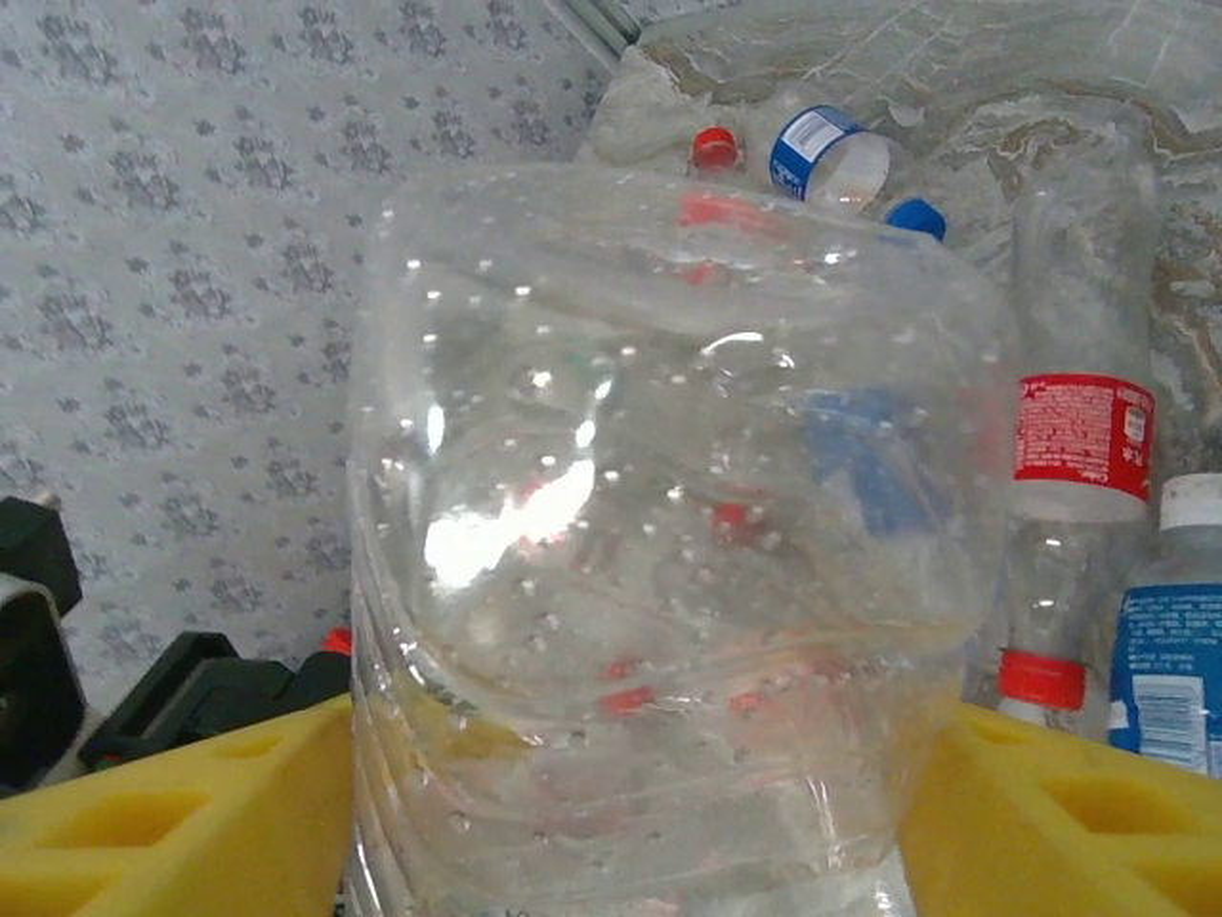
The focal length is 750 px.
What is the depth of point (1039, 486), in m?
0.29
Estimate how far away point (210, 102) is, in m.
0.56
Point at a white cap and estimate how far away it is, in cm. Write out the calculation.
Location: (1190, 495)
Edges: (1191, 474), (1191, 524)
Size in pixels = 524 - 474 = 50 px
Physical size ≈ 1.9 cm
Depth = focal length * physical size / size in pixels = 750 * 1.9 / 50 = 28.5 cm
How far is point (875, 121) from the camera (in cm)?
48.2
